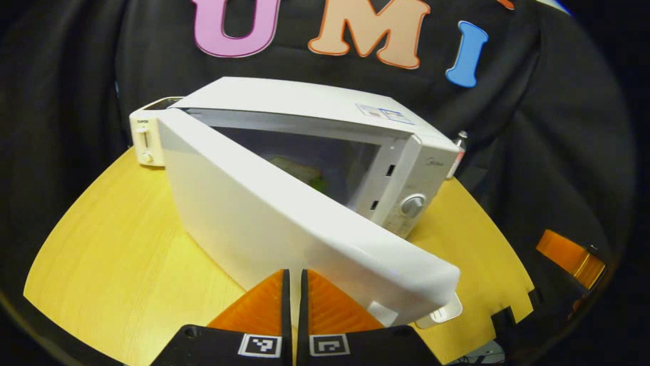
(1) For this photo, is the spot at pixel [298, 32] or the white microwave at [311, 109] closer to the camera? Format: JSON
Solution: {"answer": "white microwave at [311, 109]"}
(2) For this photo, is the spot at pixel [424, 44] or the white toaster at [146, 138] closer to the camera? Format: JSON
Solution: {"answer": "white toaster at [146, 138]"}
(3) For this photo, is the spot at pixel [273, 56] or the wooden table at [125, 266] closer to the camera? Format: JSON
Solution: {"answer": "wooden table at [125, 266]"}
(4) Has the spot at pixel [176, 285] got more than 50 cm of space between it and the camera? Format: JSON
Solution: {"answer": false}
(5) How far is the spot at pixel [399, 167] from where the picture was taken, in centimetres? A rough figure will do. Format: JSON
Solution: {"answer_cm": 31}
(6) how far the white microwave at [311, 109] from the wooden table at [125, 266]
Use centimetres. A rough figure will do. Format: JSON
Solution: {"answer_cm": 41}
